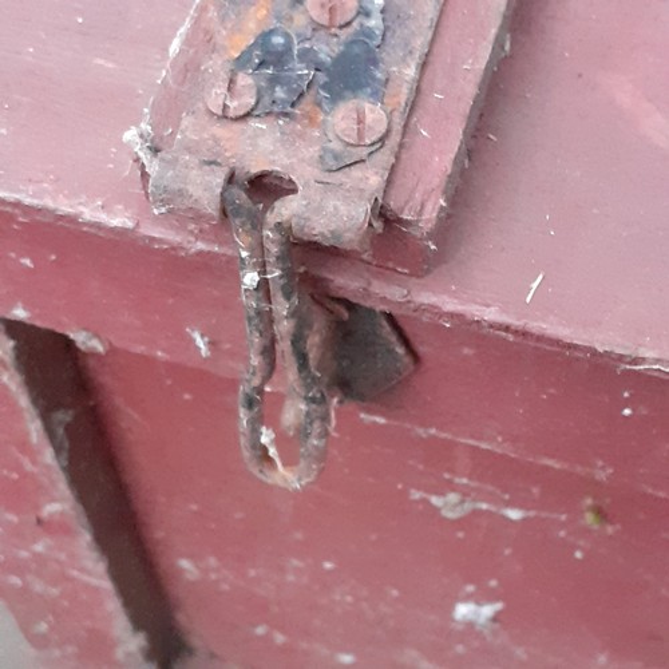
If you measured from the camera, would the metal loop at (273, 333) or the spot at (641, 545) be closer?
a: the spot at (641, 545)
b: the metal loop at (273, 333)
b
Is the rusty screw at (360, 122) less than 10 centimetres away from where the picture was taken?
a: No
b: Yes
a
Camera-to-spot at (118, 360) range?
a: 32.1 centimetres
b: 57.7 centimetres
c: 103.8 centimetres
a
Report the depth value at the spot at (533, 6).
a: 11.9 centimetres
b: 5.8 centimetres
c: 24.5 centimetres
c
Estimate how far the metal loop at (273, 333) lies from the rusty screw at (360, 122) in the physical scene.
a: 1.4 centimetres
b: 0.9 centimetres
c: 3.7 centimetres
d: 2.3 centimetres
c
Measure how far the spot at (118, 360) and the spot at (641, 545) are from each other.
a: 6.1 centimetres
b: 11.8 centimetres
b
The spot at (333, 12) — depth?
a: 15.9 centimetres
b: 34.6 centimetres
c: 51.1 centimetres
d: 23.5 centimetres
d
